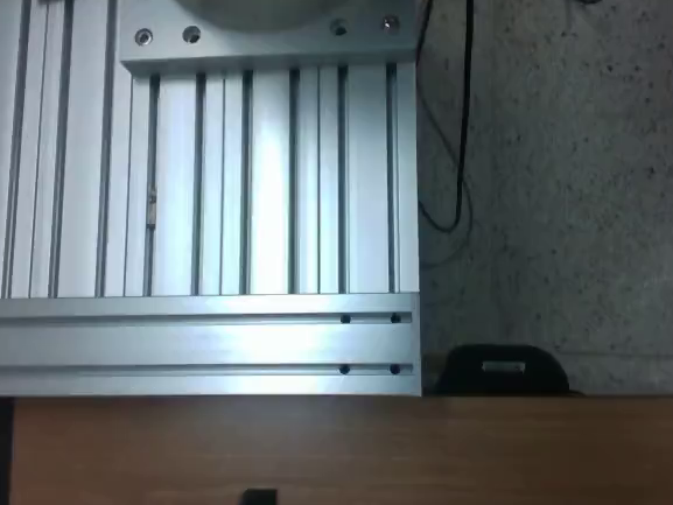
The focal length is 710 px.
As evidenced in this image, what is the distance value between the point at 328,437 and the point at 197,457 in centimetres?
8.9

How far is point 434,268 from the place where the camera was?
123.5 centimetres

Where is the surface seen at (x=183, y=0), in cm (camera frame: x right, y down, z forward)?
(-9.3, -15.3, 43.9)

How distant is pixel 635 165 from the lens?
1.229m

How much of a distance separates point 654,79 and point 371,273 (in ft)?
3.389

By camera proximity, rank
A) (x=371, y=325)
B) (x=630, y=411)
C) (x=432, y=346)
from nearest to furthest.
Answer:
(x=371, y=325)
(x=630, y=411)
(x=432, y=346)

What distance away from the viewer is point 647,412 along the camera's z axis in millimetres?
450

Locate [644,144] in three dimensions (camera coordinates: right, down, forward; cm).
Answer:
(52.7, -18.6, 123.4)

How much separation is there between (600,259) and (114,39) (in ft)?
3.130

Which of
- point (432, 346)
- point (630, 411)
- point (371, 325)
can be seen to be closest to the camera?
point (371, 325)

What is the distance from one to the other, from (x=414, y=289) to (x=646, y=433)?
0.576 feet

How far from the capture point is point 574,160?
124.0 centimetres

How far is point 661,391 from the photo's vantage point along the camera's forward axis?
1.165 m

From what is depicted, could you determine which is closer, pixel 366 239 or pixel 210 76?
pixel 366 239

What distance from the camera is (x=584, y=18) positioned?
1.283m

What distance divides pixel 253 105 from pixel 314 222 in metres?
0.086

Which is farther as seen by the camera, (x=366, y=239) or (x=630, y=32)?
(x=630, y=32)

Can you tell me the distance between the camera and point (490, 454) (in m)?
0.456

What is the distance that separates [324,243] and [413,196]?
0.060 metres

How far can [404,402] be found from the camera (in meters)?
0.468

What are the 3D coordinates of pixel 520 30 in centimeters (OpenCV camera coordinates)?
(33.0, -39.7, 129.2)

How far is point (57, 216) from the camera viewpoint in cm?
45.4
